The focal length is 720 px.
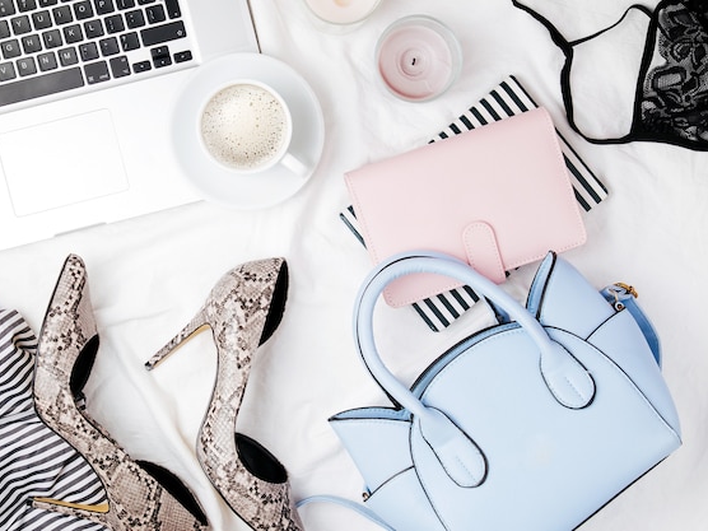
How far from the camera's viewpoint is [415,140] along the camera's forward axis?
76 centimetres

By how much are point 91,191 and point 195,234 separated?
109 millimetres

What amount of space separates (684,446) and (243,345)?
485 millimetres

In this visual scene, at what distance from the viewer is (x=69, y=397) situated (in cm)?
70

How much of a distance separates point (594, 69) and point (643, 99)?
6cm

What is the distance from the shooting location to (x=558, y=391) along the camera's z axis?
25.7 inches

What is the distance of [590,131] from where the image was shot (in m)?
0.76

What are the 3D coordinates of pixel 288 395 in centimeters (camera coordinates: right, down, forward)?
(-7, 14, 77)

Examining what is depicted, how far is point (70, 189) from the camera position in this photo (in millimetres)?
713

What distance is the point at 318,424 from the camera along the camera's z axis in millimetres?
765

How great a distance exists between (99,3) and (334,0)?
8.9 inches

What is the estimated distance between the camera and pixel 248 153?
704mm

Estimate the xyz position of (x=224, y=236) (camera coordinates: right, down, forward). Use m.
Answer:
(-0.13, -0.03, 0.75)

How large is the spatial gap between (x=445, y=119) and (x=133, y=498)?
0.50 metres

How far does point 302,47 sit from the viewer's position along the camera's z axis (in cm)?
75

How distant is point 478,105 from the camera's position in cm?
75

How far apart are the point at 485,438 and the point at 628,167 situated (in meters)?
0.33

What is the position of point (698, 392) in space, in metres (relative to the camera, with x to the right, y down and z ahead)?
(0.37, 0.14, 0.77)
